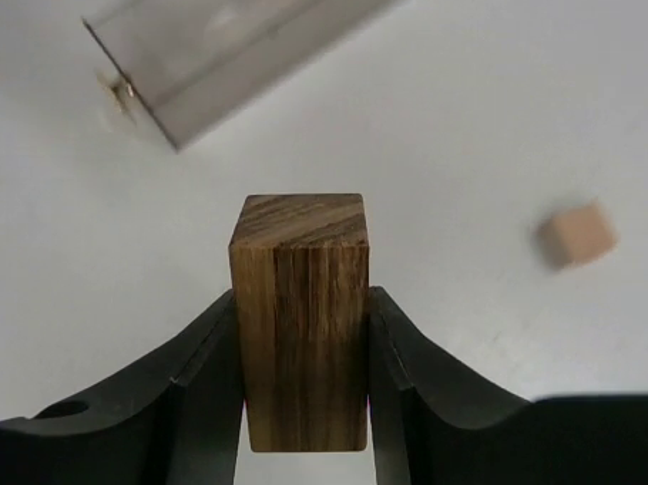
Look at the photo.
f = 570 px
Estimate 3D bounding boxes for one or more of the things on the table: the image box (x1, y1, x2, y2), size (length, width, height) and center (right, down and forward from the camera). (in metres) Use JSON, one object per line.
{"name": "small tan cube", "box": [541, 203, 617, 267], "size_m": [0.032, 0.027, 0.030], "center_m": [0.152, -0.002, 0.335]}

